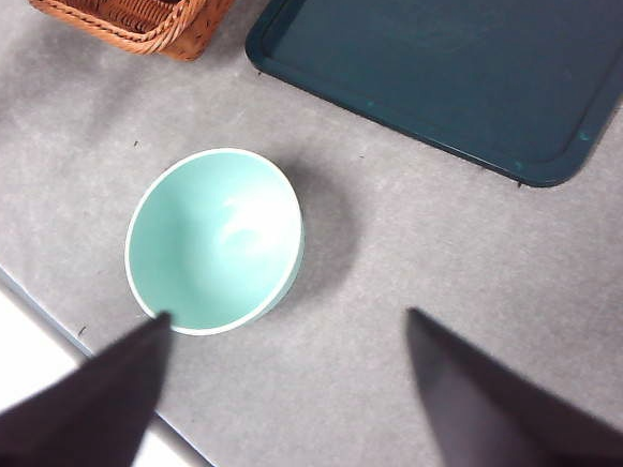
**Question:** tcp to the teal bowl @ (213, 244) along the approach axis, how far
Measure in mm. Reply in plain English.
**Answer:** 203 mm forward.

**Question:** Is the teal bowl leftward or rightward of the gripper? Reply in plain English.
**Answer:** My answer: left.

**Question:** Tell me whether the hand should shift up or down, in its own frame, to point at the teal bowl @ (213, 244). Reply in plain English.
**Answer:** It's down.

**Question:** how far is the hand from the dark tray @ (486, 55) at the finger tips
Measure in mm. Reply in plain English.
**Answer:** 286 mm.

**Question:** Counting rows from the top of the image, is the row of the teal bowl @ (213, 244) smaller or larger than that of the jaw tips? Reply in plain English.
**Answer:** The row number is smaller for the teal bowl @ (213, 244).

